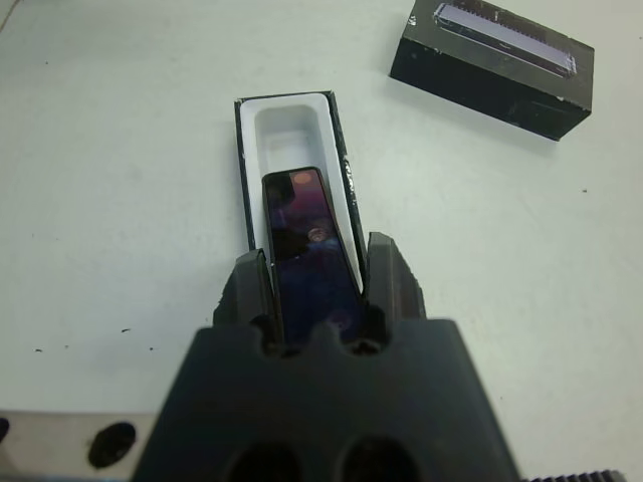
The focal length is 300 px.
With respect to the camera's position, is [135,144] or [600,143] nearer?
[135,144]

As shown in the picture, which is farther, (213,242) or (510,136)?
(510,136)

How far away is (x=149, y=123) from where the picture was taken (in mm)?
158

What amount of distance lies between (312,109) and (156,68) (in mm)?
100

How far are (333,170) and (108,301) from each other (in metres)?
0.12

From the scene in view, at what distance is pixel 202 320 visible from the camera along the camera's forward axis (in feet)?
0.44

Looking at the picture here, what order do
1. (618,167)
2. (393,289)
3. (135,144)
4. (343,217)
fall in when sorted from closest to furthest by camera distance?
1. (393,289)
2. (343,217)
3. (135,144)
4. (618,167)

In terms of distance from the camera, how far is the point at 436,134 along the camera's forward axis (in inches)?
6.84

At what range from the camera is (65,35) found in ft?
0.55

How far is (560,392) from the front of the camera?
142mm

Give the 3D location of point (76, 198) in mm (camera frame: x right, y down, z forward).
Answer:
(-125, -29, 144)

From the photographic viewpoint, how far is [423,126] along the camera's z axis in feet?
0.57

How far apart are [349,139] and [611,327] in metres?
0.17

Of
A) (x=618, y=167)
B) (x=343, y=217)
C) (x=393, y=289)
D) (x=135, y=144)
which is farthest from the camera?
(x=618, y=167)

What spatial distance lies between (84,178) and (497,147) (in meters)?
0.22

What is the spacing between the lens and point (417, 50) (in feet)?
0.53

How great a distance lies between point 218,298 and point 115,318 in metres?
0.04

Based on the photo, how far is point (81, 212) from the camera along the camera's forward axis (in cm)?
14.3

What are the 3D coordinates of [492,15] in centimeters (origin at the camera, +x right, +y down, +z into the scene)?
(9.2, -13.8, 16.7)

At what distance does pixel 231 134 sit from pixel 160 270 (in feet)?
0.26

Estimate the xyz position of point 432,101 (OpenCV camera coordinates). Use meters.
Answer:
(0.060, -0.094, 0.179)

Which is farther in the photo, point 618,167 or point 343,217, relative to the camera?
point 618,167

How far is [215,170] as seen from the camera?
0.15 metres
